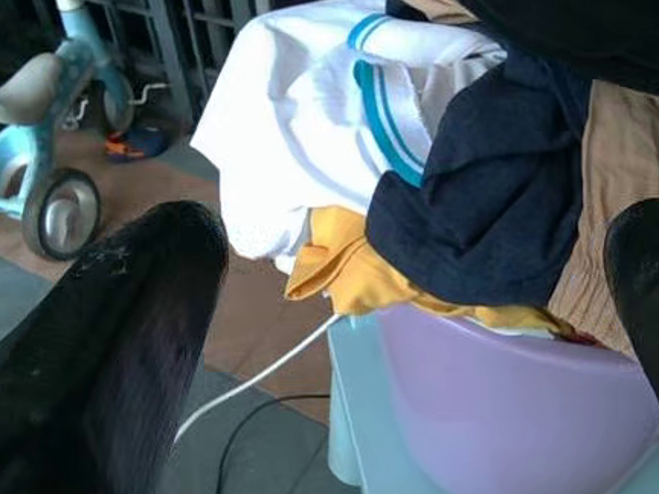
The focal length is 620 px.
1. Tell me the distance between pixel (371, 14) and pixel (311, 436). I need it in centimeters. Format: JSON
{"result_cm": 69.2}
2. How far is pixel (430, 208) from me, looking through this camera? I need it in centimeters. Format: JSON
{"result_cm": 29.5}
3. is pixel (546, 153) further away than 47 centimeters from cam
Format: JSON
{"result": false}
